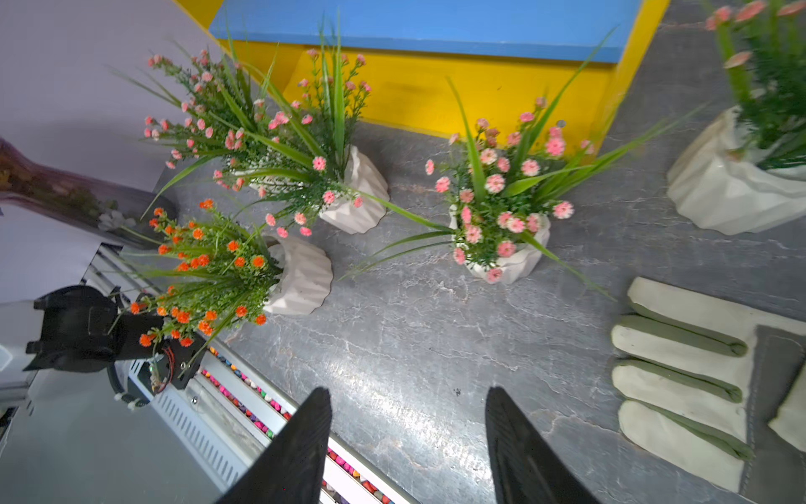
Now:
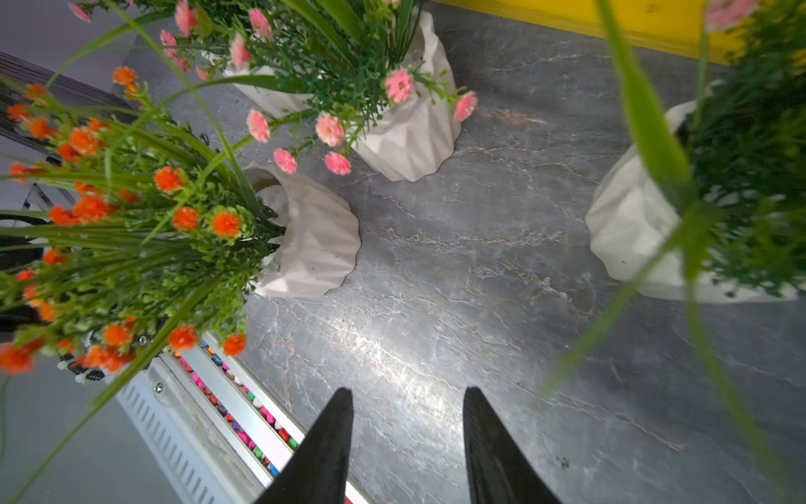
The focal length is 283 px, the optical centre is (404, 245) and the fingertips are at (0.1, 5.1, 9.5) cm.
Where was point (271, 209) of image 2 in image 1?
[275, 258]
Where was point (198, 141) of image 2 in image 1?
[242, 231]
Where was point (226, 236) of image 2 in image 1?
[257, 267]
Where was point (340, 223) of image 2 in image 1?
[317, 263]
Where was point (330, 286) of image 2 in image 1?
[314, 305]
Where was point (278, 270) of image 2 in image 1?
[280, 292]
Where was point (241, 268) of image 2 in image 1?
[261, 286]
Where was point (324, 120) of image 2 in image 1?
[297, 215]
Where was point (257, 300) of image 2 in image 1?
[266, 324]
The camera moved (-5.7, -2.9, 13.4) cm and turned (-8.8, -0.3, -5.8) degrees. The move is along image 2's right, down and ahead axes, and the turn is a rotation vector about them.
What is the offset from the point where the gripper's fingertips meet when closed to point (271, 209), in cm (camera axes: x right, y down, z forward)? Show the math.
Same point in image 1: (275, 258)
Lens distortion: small
Without the rotation = (275, 258) rotated by (8.8, 0.3, 5.8) degrees = (277, 201)
Disparity in y = 201 - 209 = -8 px, too small to triangulate
Estimated depth ≈ 20.8 cm
Right of the camera ≈ -9.8 cm
Down from the camera ≈ -2.4 cm
From the fingertips = (right, down, depth) - fingertips = (-9.8, -2.4, 20.8) - (0.1, 5.1, 9.5) = (-9.9, -7.5, 11.3) cm
Is that point where the fingertips would close? no
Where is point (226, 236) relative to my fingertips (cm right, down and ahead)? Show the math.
Same point in image 1: (257, 267)
Lens distortion: small
Without the rotation = (257, 267) rotated by (8.8, 0.3, 5.8) degrees = (259, 209)
Disparity in x = 259 - 226 = 33 px
Pixels from centre = 259 - 404 = -145 px
Depth = (focal length × move right - pixels from centre × move ahead) / disparity = (283 × (-5.7) - (-145) × 13.4) / 33 = (-1613.1 - (-1943)) / 33 = 329.9 / 33 = 10.0 cm
Right of the camera = (x - centre x) × depth / focal length = (226 - 404) × 10.0 / 283 = -6.3 cm
Down from the camera = (y - centre y) × depth / focal length = (236 - 245) × 10.0 / 283 = -0.3 cm
From the fingertips = (right, down, depth) - fingertips = (-6.3, -0.3, 10.0) - (0.1, 5.1, 9.5) = (-6.4, -5.4, 0.5) cm
Is that point where the fingertips would close? no
